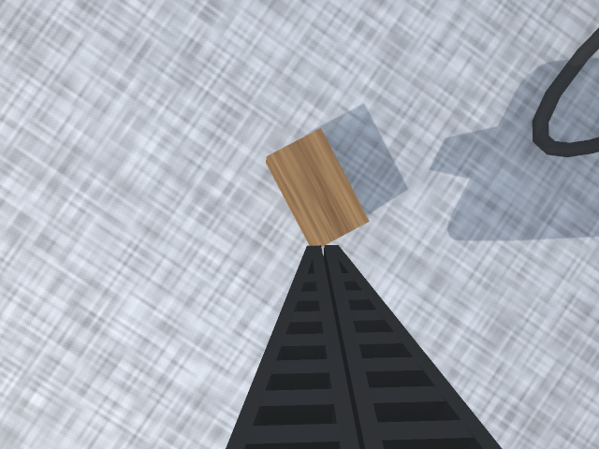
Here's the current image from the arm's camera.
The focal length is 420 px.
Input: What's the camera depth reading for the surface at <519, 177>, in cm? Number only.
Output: 19.9
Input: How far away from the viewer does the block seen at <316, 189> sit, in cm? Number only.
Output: 17.0
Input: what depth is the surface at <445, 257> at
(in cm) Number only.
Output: 19.6
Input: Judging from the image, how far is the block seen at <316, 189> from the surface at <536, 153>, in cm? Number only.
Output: 10.8
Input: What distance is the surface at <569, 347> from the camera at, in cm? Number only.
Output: 20.3
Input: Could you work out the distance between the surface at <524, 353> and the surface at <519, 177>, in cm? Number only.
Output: 8.1
